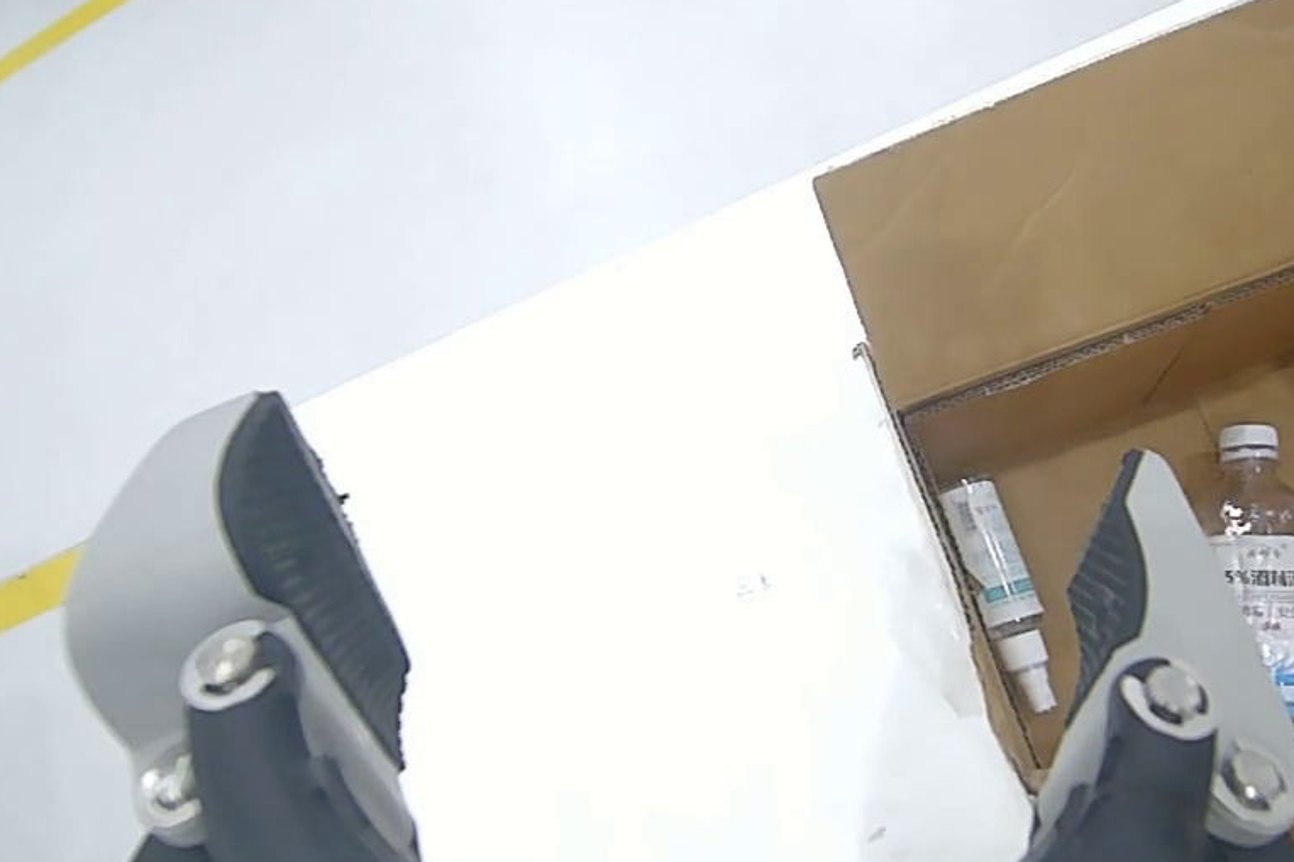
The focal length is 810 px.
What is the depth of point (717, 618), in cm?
54.5
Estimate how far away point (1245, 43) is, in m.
0.315
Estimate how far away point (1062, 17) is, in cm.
128.2
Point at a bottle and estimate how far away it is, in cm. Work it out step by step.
Location: (979, 525)
Opposite edges: (964, 480), (1049, 712)
Apparent size = sqrt((1049 - 964)^2 + (712 - 480)^2) = 247 px
Physical size: about 13.9 cm
Depth = focal length * physical size / apparent size = 810 * 13.9 / 247 = 45.6 cm
